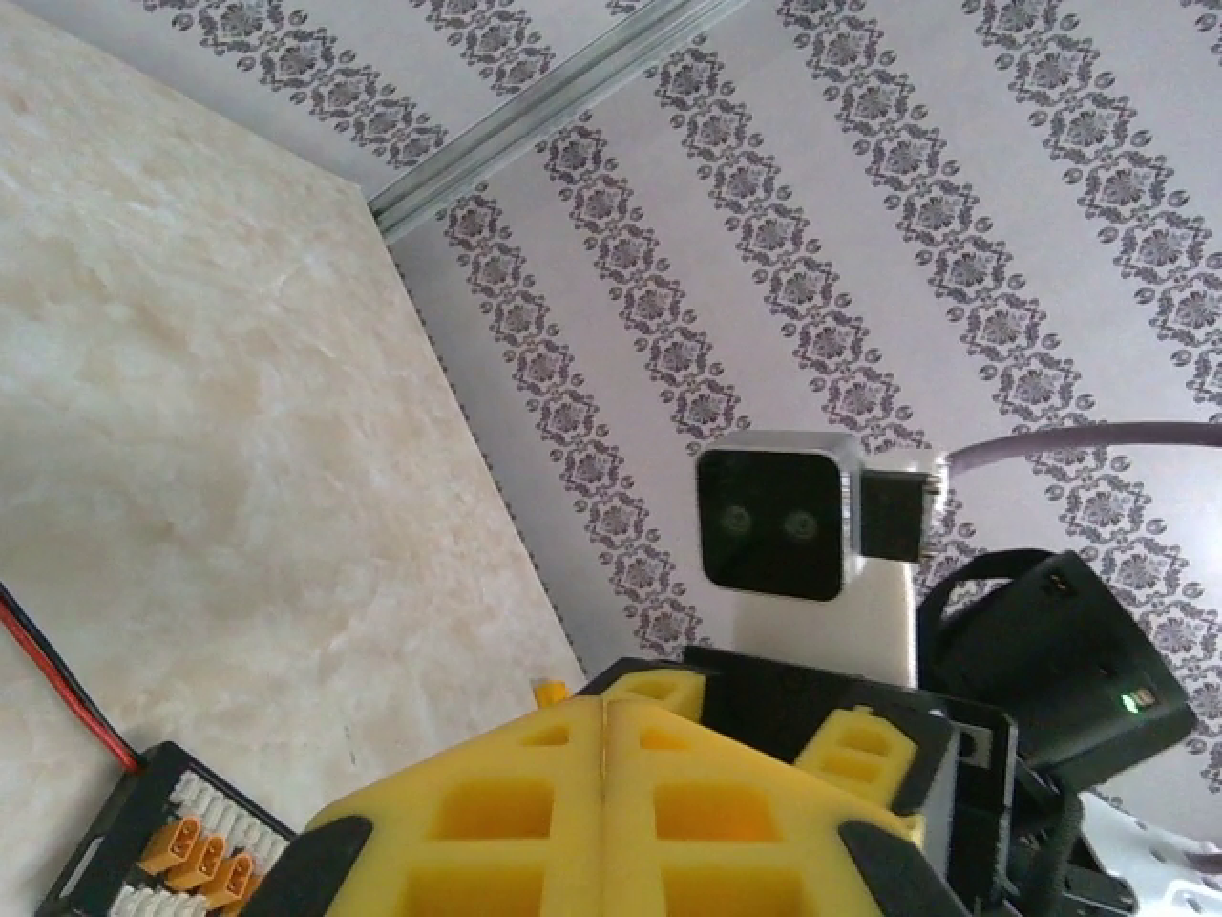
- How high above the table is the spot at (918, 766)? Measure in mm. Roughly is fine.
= 283
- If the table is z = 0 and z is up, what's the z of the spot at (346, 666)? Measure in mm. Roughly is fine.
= 0
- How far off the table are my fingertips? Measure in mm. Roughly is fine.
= 256
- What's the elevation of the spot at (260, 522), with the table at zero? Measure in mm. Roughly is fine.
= 0
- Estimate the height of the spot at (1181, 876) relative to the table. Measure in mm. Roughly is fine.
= 339
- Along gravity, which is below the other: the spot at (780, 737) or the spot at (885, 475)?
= spot at (780, 737)
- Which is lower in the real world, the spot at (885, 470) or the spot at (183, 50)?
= spot at (183, 50)
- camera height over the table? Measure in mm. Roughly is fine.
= 297
